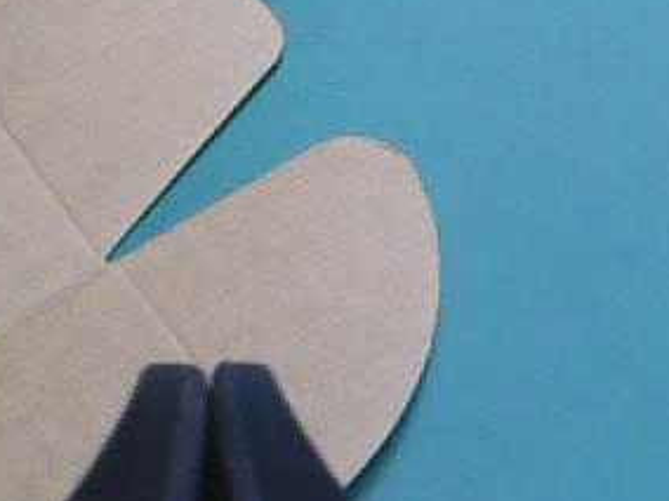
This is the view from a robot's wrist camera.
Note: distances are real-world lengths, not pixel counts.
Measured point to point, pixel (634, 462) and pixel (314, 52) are 15.9 cm apart.
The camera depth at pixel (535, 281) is 34.5 cm.
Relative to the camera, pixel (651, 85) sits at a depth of 37.9 cm.
